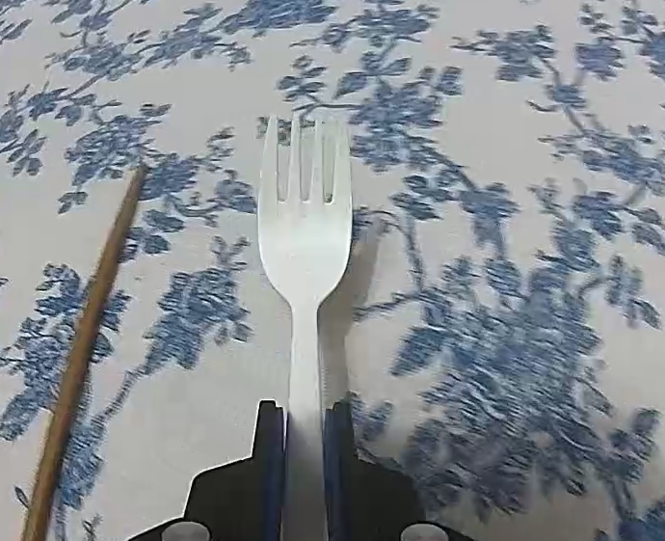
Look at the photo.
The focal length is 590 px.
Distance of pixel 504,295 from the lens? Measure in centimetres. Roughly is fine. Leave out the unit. 18
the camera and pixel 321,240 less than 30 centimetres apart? yes
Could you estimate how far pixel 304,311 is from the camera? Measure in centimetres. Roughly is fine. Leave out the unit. 15
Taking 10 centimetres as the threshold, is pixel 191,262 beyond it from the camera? yes
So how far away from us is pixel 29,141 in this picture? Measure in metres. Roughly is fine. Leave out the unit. 0.22
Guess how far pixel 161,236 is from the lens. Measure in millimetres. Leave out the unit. 191
